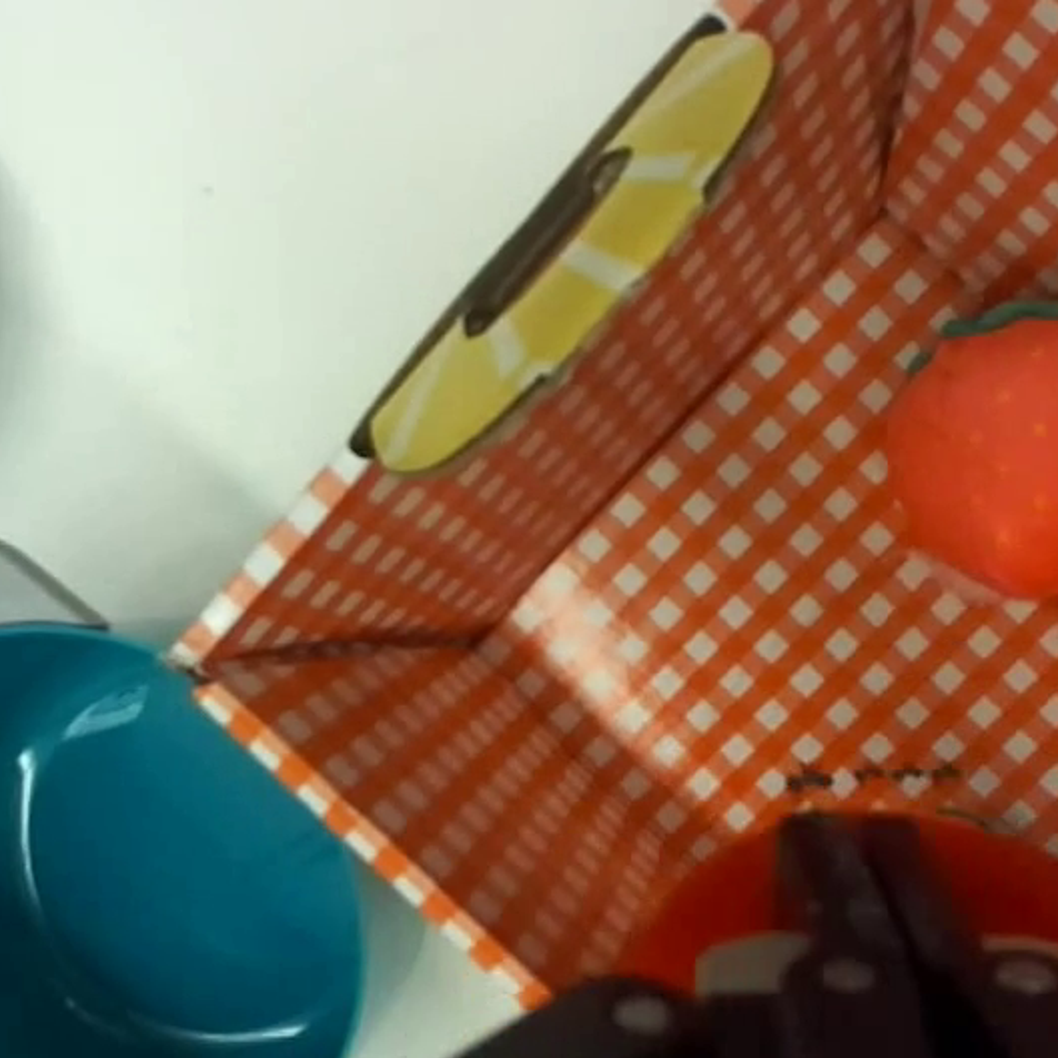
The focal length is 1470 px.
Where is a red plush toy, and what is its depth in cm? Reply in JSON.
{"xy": [1024, 433], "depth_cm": 26.2}
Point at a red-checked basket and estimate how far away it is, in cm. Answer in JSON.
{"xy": [572, 634], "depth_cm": 32.3}
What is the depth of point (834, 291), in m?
0.31
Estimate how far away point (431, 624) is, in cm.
29.3
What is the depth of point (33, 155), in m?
0.33
